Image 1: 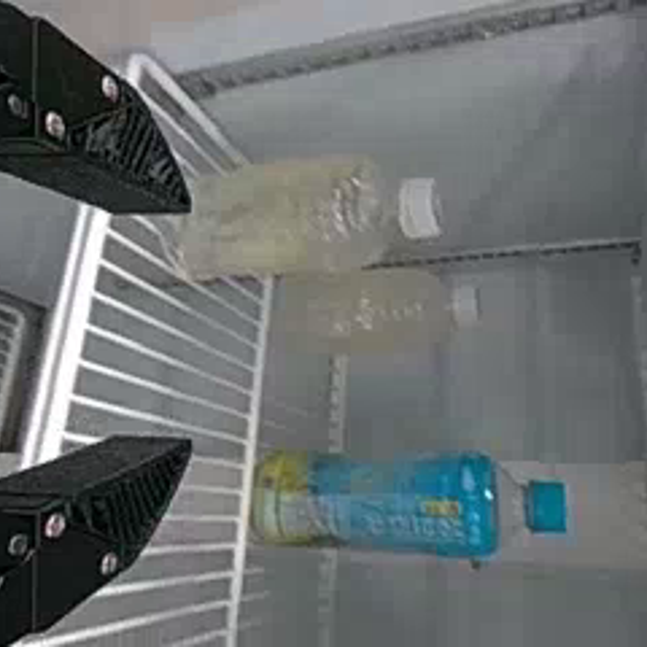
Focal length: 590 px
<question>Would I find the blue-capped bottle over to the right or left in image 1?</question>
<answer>Right.</answer>
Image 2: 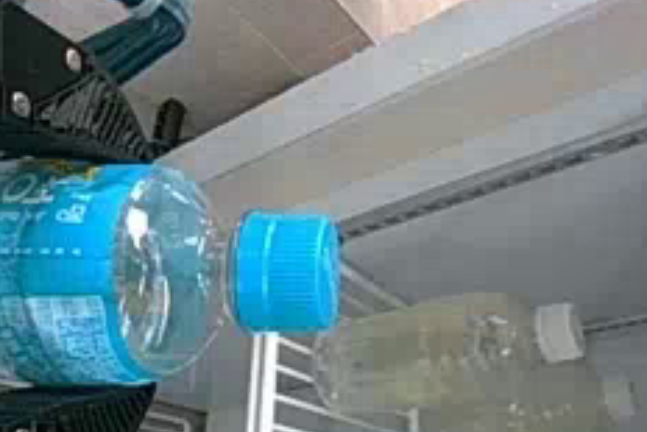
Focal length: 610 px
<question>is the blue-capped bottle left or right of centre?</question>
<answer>Left.</answer>
